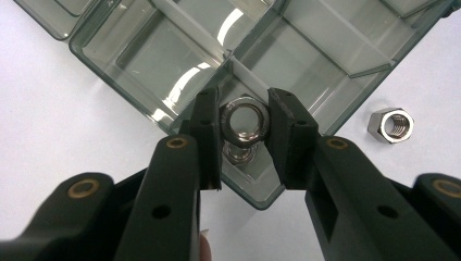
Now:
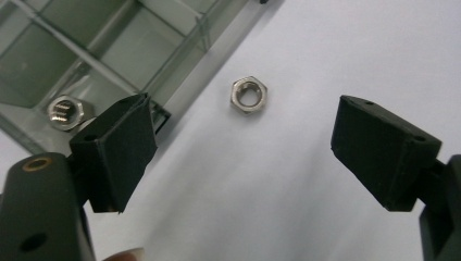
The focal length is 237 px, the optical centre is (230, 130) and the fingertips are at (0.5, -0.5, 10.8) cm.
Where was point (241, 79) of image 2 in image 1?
[393, 111]
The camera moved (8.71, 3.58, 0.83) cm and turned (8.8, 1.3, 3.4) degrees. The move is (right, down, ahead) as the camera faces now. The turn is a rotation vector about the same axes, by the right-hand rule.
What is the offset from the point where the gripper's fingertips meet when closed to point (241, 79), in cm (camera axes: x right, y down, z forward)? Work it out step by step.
In image 1: (393, 111)
Lens distortion: small
Without the rotation = (393, 111) rotated by (-8.8, -1.3, -3.4) degrees = (384, 138)
Shift in x = 384 − 241 = 143 px
Pixels from centre = 384 − 230 = 154 px
Depth = (focal length × move right − pixels from centre × move ahead) / shift = (237 × 8.71 − 154 × 0.83) / 143 = (2064.27 − 127.82) / 143 = 1936.45 / 143 = 13.5 cm
Right of the camera = (x − centre x) × depth / focal length = (241 − 230) × 13.5 / 237 = 0.6 cm
Down from the camera = (y − centre y) × depth / focal length = (79 − 130) × 13.5 / 237 = -2.9 cm
From the fingertips = (right, down, depth) − fingertips = (0.6, -2.9, 13.5) − (0.5, -0.5, 10.8) = (0.1, -2.4, 2.7) cm
Between the fingers? no
